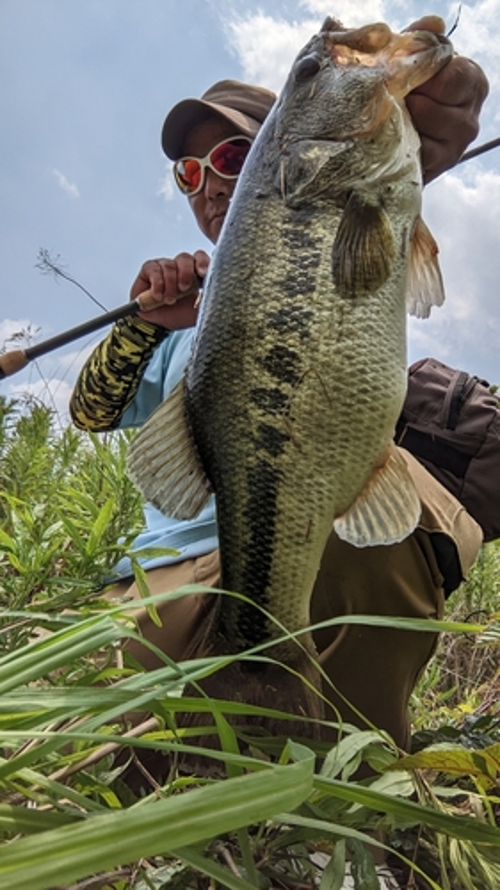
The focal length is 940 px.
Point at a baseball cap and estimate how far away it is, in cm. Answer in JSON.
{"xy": [219, 104], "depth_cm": 161.3}
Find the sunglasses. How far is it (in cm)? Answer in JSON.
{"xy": [216, 162], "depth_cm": 151.4}
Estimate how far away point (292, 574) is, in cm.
95.2
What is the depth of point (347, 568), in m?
1.095
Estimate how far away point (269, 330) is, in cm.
96.2
